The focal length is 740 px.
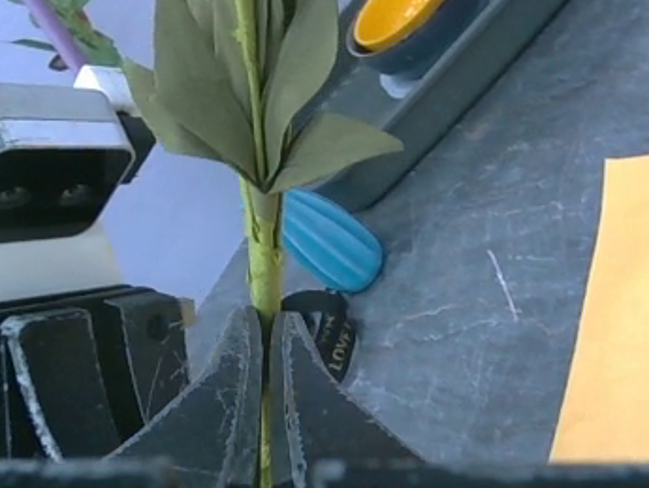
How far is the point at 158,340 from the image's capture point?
0.688 feet

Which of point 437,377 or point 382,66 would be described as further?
point 382,66

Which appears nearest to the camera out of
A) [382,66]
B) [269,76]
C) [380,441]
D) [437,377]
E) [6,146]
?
[380,441]

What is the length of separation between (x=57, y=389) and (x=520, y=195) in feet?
1.39

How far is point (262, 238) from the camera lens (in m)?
0.14

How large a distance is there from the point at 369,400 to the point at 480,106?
0.58 meters

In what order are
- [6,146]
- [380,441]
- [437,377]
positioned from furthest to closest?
[437,377]
[6,146]
[380,441]

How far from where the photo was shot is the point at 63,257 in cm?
21.5

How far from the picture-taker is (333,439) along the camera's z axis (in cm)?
8.4

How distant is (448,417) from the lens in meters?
0.47

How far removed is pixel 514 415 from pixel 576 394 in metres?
0.04

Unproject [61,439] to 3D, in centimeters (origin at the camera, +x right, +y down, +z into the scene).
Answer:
(-6.7, 5.0, 18.3)

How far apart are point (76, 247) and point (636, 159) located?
0.39 metres

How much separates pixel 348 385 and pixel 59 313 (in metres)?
0.12

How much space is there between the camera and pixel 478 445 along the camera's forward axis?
44.8cm

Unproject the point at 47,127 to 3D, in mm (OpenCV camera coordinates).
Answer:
(-71, -30, 183)

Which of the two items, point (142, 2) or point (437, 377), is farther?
point (142, 2)

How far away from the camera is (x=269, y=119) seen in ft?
0.43

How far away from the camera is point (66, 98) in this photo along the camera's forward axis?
0.19 metres

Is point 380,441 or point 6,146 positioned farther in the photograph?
point 6,146

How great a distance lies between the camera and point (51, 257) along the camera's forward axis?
0.21 meters

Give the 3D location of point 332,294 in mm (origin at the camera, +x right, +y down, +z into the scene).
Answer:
(6, 41, 606)

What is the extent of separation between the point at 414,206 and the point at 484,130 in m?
0.09
